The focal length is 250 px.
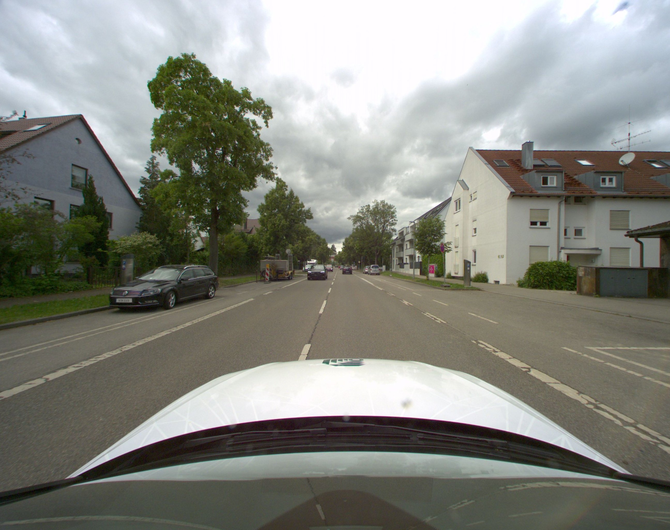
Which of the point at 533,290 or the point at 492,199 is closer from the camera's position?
the point at 533,290

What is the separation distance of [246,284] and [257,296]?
31.2ft

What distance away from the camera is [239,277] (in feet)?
85.5

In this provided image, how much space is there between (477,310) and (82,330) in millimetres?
11033

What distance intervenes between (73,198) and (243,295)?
17359 millimetres

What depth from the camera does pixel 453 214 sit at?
87.3ft

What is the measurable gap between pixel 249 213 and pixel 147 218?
1054 cm

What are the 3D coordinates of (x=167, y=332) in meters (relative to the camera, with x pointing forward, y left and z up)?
(5.64, 3.87, -1.54)

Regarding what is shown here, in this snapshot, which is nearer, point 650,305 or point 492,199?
point 650,305

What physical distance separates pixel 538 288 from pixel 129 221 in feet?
108

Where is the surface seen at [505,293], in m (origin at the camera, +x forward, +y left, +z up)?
(13.76, -9.13, -1.61)

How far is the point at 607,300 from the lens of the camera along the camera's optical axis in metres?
10.1

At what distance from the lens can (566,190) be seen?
1830cm

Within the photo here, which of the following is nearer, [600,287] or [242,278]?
[600,287]

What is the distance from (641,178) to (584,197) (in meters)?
6.46

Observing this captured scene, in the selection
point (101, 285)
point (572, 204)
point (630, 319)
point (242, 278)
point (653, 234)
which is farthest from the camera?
point (242, 278)

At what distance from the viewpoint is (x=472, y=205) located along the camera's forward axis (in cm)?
2378

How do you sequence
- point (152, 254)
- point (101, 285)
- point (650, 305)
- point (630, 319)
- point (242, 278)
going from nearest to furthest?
1. point (630, 319)
2. point (650, 305)
3. point (101, 285)
4. point (152, 254)
5. point (242, 278)

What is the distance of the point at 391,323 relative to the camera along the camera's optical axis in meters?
6.76

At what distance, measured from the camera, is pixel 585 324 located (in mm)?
6541

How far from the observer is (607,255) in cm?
1821

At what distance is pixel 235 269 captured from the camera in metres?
29.2

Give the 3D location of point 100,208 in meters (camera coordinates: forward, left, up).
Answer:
(16.99, 16.19, 3.65)
